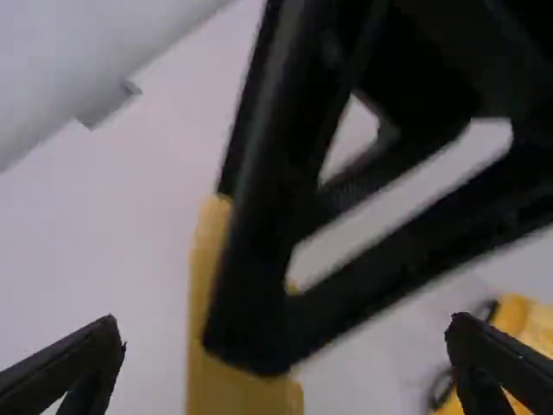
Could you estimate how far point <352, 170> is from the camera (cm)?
Its depth is about 9.5 cm.
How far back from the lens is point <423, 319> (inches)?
Its depth is about 8.7 in.
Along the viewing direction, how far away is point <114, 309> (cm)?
Close to 24.2 cm.
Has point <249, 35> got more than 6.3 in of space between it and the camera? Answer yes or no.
yes
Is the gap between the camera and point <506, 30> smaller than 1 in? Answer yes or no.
no
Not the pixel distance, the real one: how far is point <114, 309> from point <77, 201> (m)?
Just about 0.107 m.
